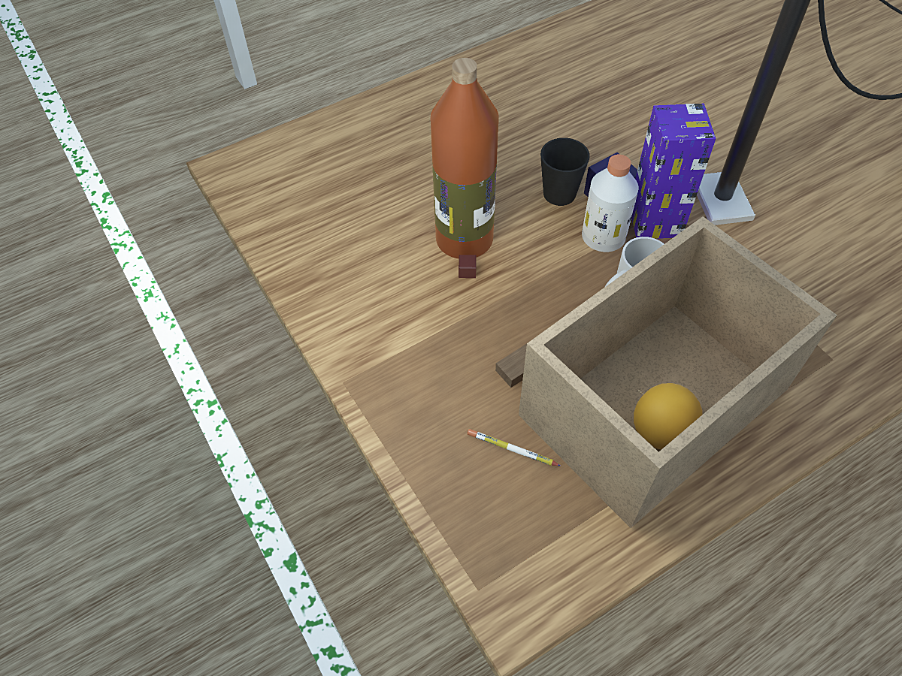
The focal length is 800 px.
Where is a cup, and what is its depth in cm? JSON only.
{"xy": [563, 158], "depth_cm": 123.9}
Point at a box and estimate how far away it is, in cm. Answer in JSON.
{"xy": [671, 168], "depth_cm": 108.5}
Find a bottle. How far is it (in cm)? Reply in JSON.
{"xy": [610, 206], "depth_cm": 111.3}
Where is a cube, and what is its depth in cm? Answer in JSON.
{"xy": [467, 266], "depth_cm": 115.0}
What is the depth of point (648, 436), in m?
0.965
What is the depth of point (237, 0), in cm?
267.8
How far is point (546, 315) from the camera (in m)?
1.130
